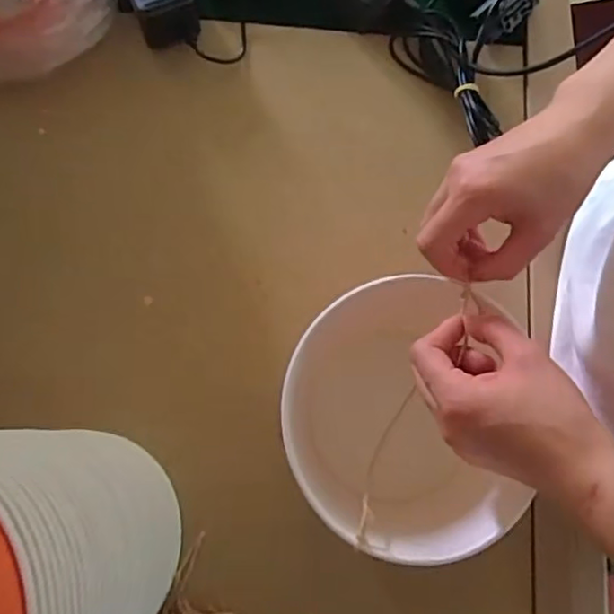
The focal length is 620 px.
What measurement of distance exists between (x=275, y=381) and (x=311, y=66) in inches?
11.62

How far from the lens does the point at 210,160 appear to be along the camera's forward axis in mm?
567

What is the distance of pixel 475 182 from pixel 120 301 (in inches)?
12.67

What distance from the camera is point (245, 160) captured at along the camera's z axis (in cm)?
56.7

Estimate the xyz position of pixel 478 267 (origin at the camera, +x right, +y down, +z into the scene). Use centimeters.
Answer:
(10.5, -2.5, 37.7)

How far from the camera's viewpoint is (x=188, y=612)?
19.02 inches

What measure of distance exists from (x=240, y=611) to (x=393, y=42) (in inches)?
19.60

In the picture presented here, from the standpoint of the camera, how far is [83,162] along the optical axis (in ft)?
1.822

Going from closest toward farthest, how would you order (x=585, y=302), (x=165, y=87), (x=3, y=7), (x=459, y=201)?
1. (x=459, y=201)
2. (x=585, y=302)
3. (x=3, y=7)
4. (x=165, y=87)

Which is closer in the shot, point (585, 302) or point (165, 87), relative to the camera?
point (585, 302)

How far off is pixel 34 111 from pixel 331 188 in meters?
0.278

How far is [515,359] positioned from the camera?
0.340 m

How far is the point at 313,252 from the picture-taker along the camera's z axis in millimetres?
557

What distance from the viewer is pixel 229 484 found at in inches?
19.89

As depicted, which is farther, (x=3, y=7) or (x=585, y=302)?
(x=3, y=7)

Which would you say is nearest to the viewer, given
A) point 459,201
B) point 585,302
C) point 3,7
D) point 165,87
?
point 459,201

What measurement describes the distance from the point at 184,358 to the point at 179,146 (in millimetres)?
193

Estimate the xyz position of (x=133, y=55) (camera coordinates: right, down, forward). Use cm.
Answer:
(-16.3, -23.6, 56.5)

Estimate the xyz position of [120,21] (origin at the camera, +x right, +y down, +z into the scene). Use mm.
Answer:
(-178, -274, 573)

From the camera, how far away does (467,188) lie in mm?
339

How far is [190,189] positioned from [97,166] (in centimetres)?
8.6

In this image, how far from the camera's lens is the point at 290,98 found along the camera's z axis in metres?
0.572
